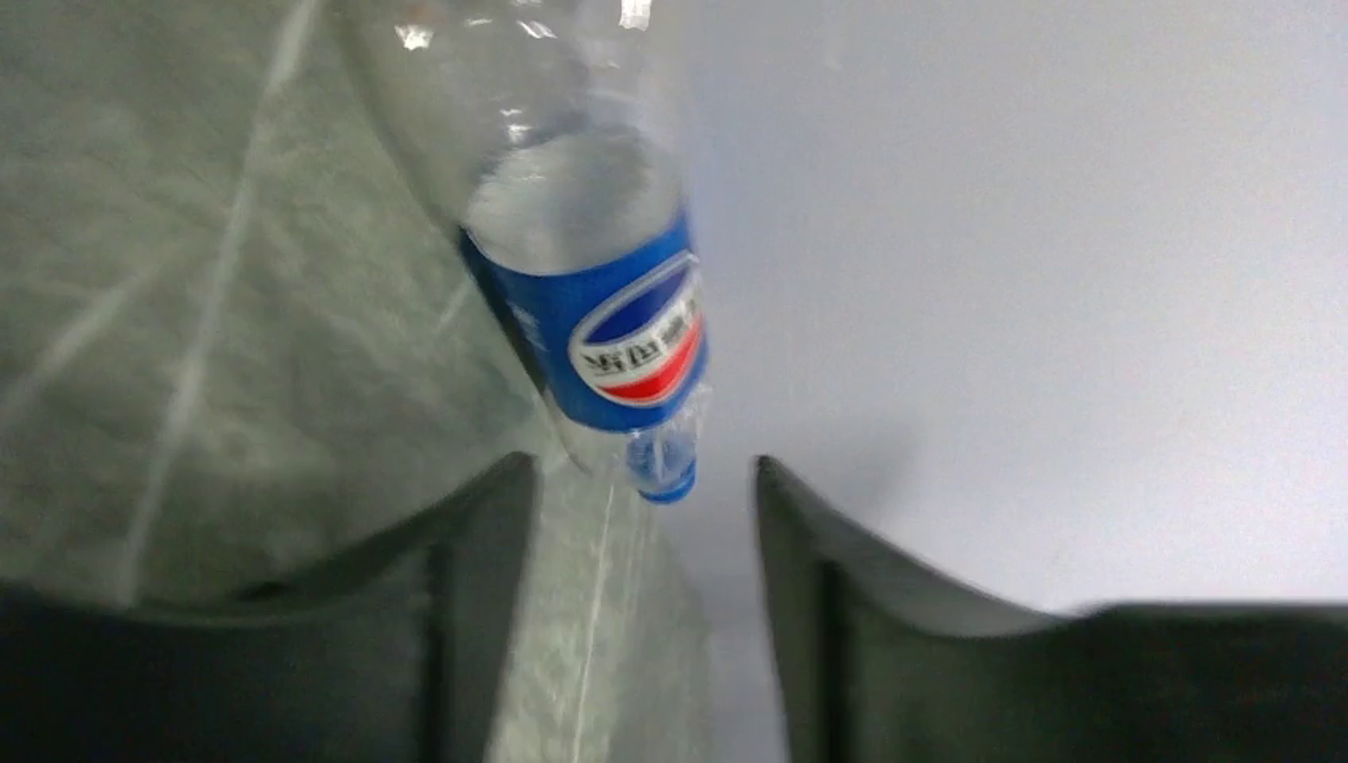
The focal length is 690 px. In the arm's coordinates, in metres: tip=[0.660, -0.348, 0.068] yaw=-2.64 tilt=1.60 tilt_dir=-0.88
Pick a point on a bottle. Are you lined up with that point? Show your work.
Bottle: pixel (546, 86)
Where the gripper would land if it went straight down: (479, 483)
Error right in the picture: about -0.062 m (as if seen from straight overhead; perspective puts the point's pixel right of the landing spot)
Error up in the picture: about 0.067 m
Picture right, in the arm's axes = (cos(yaw), sin(yaw)) = (cos(-2.64), sin(-2.64)) = (-0.877, -0.481)
Picture up, in the arm's axes = (-sin(yaw), cos(yaw)) = (0.481, -0.877)
Move = error right * picture right + error up * picture up = -0.062 * (-0.877, -0.481) + 0.067 * (0.481, -0.877) = (0.087, -0.029) m
Goal = tip + move = (0.660, -0.348) + (0.087, -0.029) = (0.747, -0.377) m
Distance to move = sqrt(0.087^2 + (-0.029)^2) = 0.092 m
Lined up (within 0.02 m)? 0.092 >= 0.02, so no
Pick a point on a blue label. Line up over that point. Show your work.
Blue label: pixel (611, 317)
Where the gripper would land if it went straight down: (479, 483)
Error right in the picture: about -0.011 m (as if seen from straight overhead; perspective puts the point's pixel right of the landing spot)
Error up in the picture: about 0.044 m
Picture right, in the arm's axes = (cos(yaw), sin(yaw)) = (cos(-2.64), sin(-2.64)) = (-0.877, -0.481)
Picture up, in the arm's axes = (-sin(yaw), cos(yaw)) = (0.481, -0.877)
Move = error right * picture right + error up * picture up = -0.011 * (-0.877, -0.481) + 0.044 * (0.481, -0.877) = (0.031, -0.033) m
Goal = tip + move = (0.660, -0.348) + (0.031, -0.033) = (0.691, -0.381) m
Distance to move = sqrt(0.031^2 + (-0.033)^2) = 0.045 m
Already lined up (within 0.02 m)? 0.045 >= 0.02, so no
